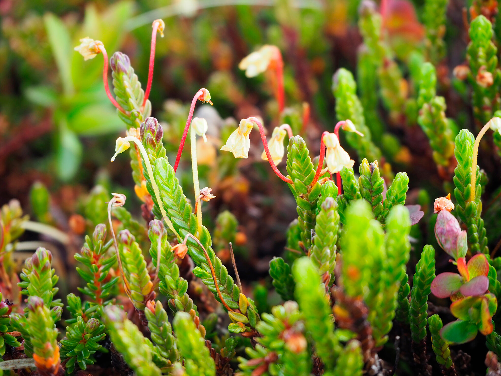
Whats the length of the red flower stalk seen at (x=156, y=28)
0.6 inches
What's the depth of the heather sprig seen at (x=96, y=267) in this frame?
[A] 2.0 inches
[B] 3.4 inches
[C] 5.7 inches
B
Tell me how far it is between the curved stem seen at (x=196, y=179) and the broad green leaf seen at (x=60, y=49).
[A] 2.7 inches
[B] 1.6 inches
A
What's the depth of the curved stem seen at (x=196, y=179) in this frame?
[A] 3.2 inches
[B] 2.1 inches
A
Compute the real length of the curved stem seen at (x=196, y=179).
0.6 inches
